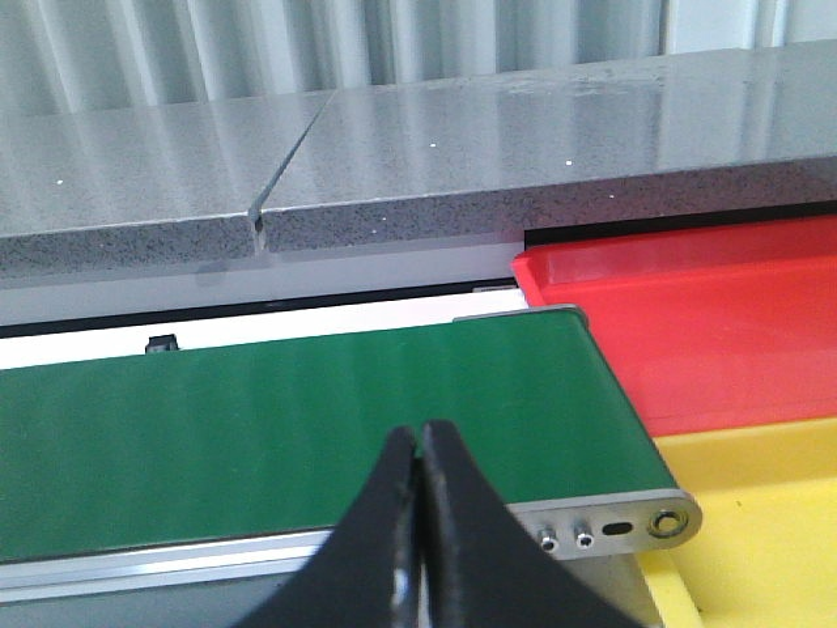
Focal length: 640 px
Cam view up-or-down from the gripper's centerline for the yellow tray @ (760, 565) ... down
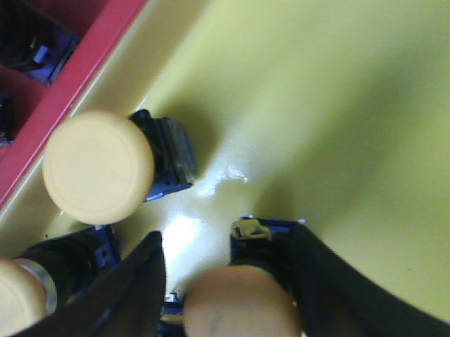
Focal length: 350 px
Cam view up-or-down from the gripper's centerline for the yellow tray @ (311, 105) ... up
